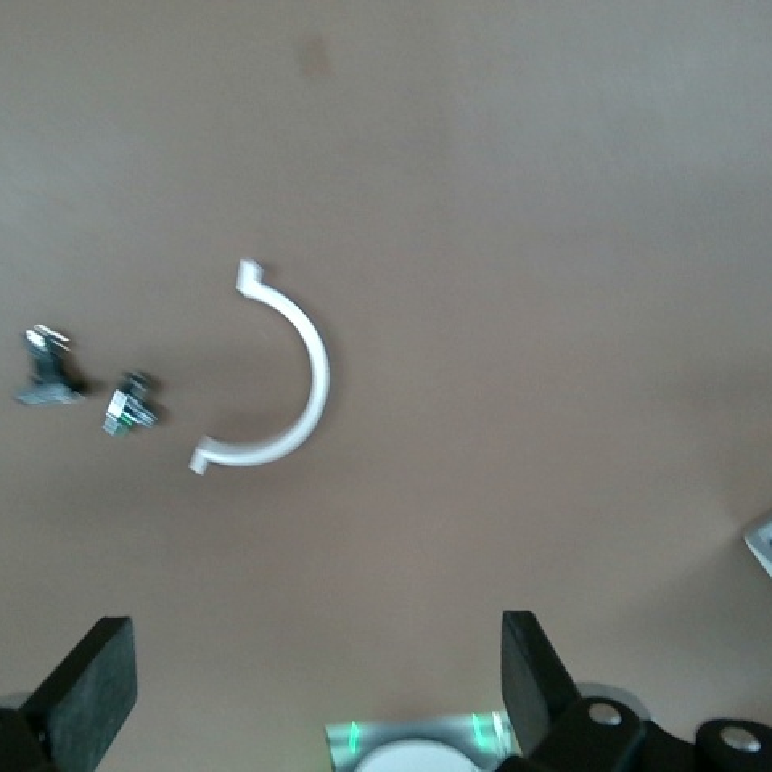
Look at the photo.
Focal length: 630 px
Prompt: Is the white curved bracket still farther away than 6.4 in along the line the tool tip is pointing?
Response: Yes.

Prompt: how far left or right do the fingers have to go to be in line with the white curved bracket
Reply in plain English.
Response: Taken left-right from the claw, the white curved bracket is located 5 in left.

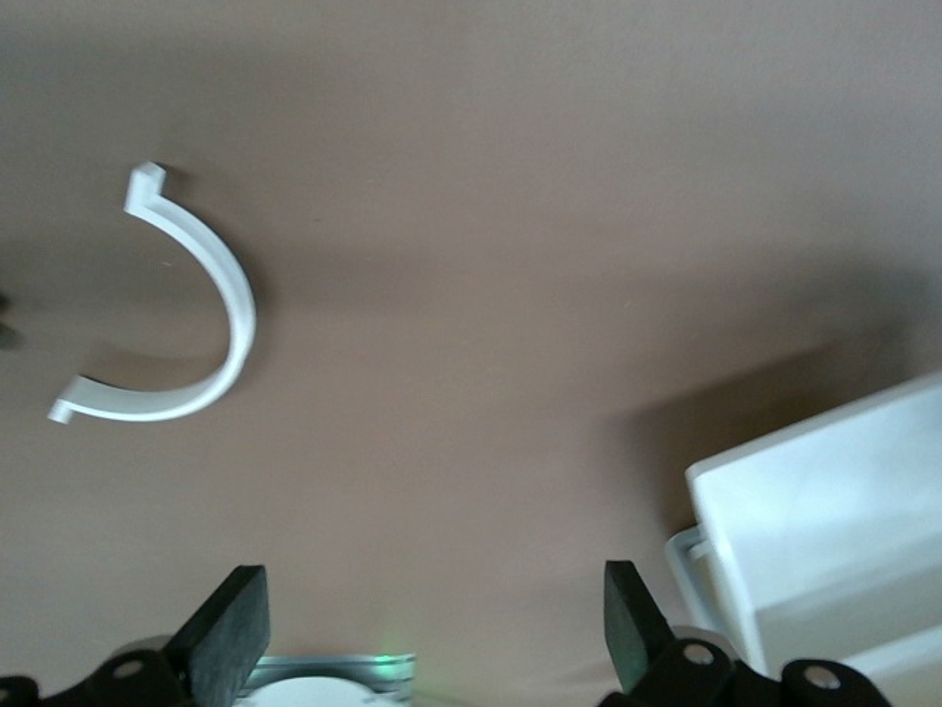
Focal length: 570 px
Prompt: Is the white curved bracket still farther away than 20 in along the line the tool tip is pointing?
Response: No.

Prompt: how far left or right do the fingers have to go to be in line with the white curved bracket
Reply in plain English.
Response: Taken left-right from the claw, the white curved bracket is located 10 in left.

